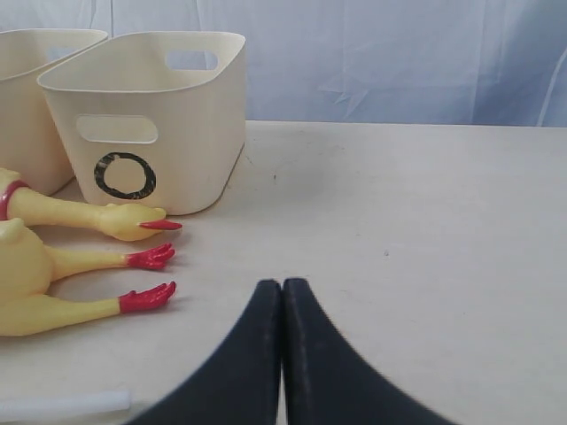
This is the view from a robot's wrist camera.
To line up on the white tube at pixel column 28, row 409, the camera view shows the gripper should go down.
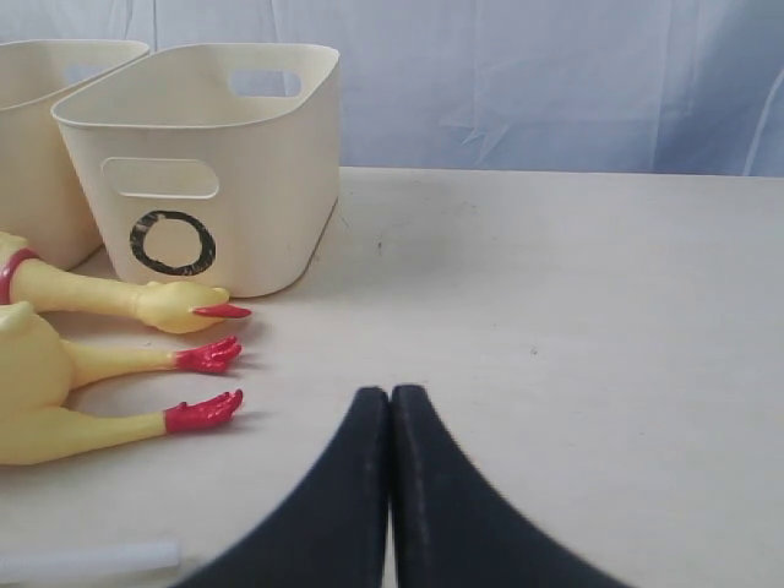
To line up on the white tube, the camera view shows the gripper should go down.
